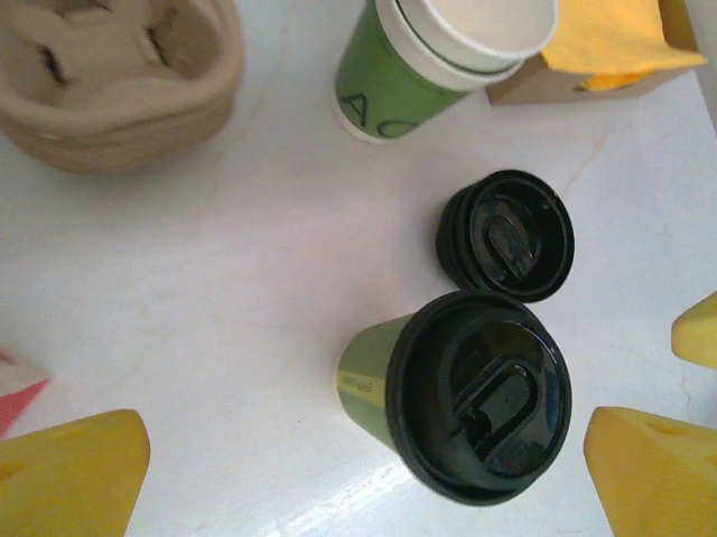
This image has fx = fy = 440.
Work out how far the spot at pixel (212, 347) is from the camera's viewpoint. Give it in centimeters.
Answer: 24.8 cm
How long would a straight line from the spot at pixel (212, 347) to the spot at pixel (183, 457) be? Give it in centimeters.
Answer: 5.9 cm
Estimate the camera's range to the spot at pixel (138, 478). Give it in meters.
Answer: 0.091 m
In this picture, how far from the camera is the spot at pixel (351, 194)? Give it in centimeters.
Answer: 29.7 cm
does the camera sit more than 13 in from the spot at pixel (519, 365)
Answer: no
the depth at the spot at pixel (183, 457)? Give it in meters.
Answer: 0.233 m
